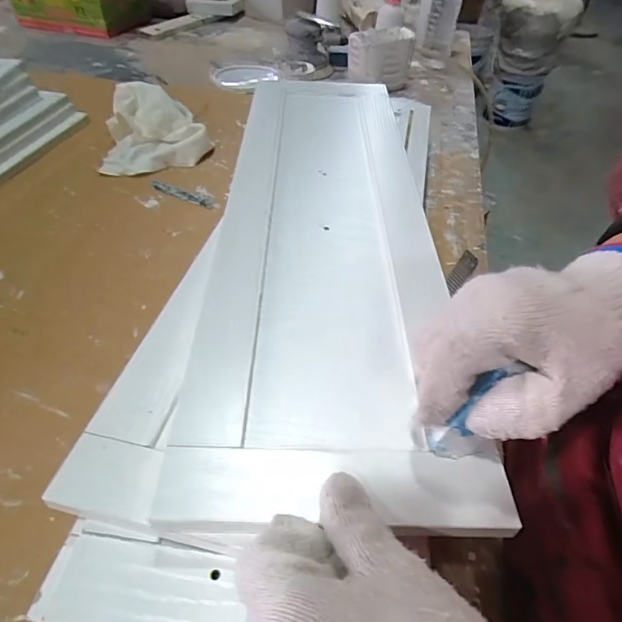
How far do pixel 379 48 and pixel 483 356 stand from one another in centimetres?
72.7

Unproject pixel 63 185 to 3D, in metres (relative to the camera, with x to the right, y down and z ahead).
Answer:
(-0.299, -0.152, 0.552)

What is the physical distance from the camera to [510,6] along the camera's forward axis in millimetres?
2214

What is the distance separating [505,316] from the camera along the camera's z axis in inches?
8.01

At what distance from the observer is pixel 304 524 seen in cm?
21.1

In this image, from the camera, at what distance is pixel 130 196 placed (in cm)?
55.0

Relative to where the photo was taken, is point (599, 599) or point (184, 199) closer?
point (599, 599)

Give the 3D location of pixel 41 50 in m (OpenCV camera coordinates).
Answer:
(-0.546, -0.528, 0.922)

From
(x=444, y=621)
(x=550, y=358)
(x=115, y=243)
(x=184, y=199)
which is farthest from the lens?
(x=184, y=199)

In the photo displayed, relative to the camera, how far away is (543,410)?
0.204m

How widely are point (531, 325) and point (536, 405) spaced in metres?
0.036

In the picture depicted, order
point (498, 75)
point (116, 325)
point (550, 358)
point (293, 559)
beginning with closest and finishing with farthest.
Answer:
point (293, 559), point (550, 358), point (116, 325), point (498, 75)

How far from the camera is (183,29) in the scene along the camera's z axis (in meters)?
1.055

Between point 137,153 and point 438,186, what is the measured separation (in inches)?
15.45

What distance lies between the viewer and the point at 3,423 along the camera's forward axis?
0.327 meters

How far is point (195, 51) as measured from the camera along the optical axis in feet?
3.281

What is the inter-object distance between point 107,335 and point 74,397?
0.208ft

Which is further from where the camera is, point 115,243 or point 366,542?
point 115,243

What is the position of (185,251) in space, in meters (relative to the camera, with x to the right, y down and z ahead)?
(-0.133, -0.062, 0.480)

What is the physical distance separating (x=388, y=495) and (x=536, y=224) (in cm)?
215.9

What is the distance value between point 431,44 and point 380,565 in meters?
0.989

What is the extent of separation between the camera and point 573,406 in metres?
0.205
